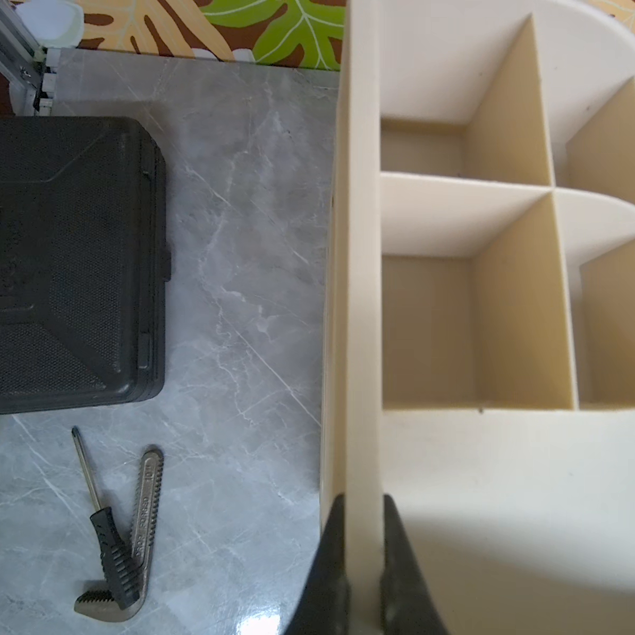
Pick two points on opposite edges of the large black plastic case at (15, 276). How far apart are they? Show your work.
Actual size ≈ 22.7 cm
Edge pixels: (15, 118), (15, 412)
Size in the image = 412 − 118 = 294 px
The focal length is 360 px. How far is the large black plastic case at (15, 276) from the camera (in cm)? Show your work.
Distance = focal length × actual size / size in the image = 360 × 22.7 / 294 = 27.8 cm
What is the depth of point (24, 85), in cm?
40.2
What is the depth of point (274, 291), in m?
0.364
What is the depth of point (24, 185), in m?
0.291
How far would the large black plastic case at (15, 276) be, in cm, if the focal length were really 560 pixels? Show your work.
Distance = focal length × actual size / size in the image = 560 × 22.7 / 294 = 43.2 cm
